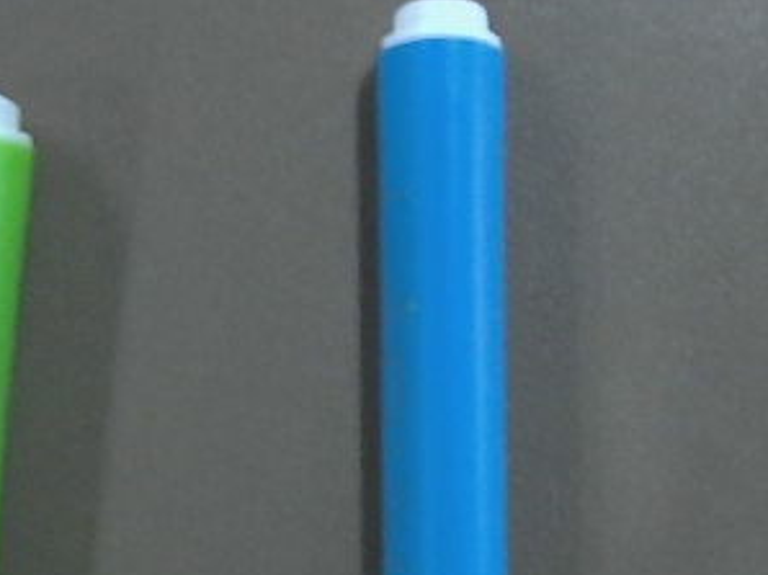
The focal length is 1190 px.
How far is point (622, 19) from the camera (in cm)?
15.8
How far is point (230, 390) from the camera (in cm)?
15.6
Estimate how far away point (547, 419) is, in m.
0.16
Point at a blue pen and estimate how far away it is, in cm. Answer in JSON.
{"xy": [441, 52], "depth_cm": 14.7}
